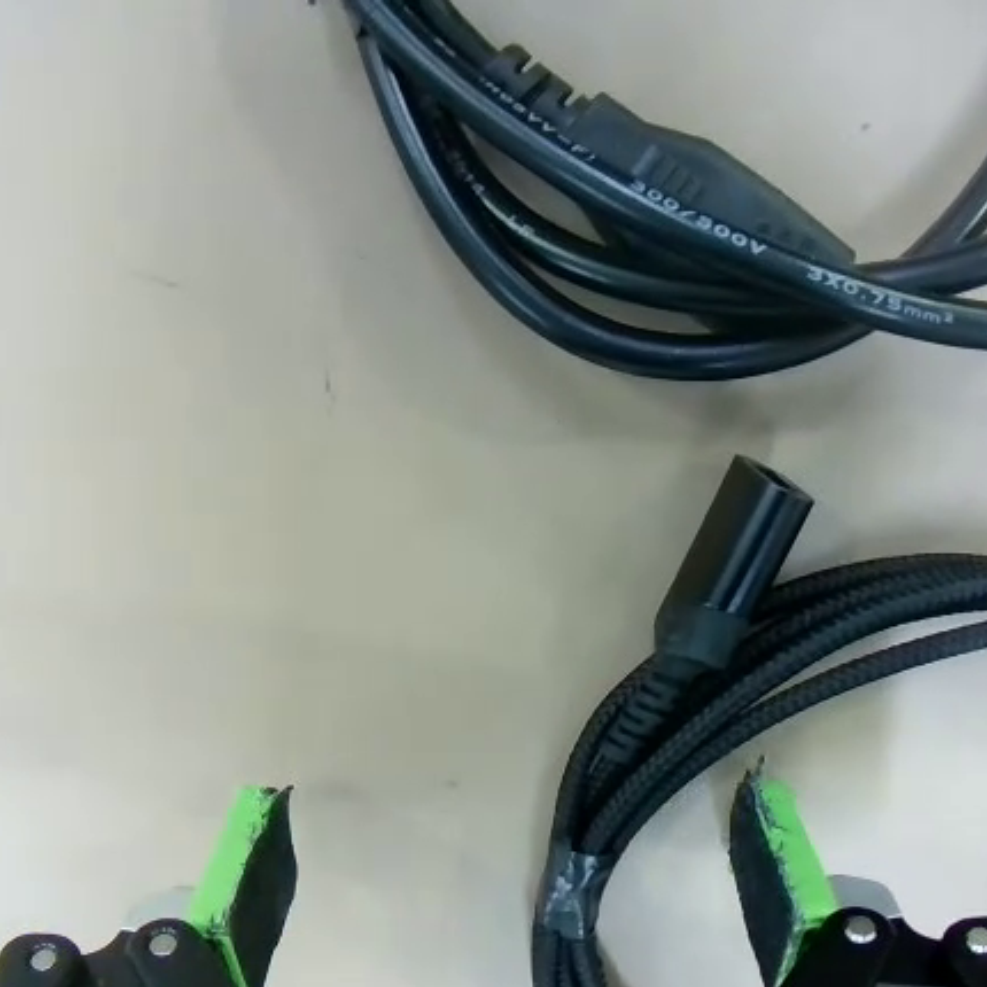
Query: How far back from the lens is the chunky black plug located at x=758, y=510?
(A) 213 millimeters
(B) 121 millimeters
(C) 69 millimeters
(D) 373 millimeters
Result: B
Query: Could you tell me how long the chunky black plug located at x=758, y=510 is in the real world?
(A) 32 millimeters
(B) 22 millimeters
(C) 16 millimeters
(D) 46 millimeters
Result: A
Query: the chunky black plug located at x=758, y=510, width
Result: 13 millimeters
